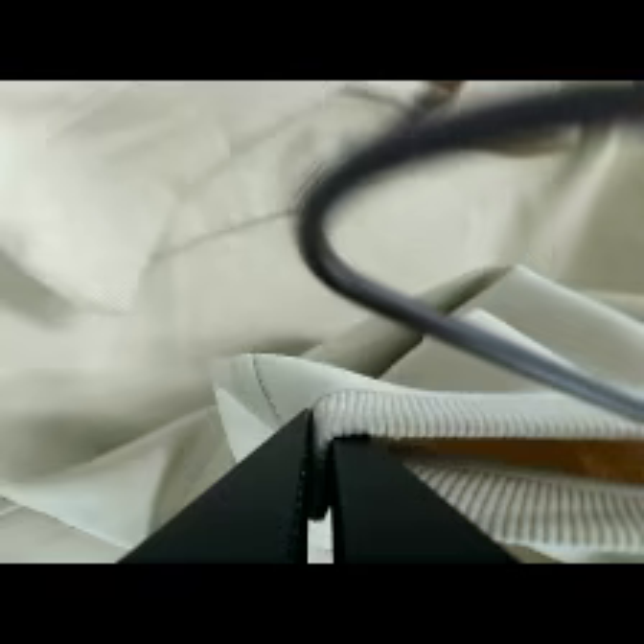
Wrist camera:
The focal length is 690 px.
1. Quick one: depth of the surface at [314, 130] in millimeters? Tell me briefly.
330mm from the camera.
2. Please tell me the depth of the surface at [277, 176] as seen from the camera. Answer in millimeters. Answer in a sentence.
The camera is 324mm from the surface at [277, 176].
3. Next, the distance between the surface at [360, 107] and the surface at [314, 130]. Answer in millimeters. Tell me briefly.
Around 30mm.
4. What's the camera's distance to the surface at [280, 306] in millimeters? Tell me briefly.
Approximately 341mm.
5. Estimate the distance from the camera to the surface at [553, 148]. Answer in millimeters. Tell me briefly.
Approximately 441mm.
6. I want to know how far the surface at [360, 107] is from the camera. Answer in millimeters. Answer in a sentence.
The surface at [360, 107] sits about 343mm away.
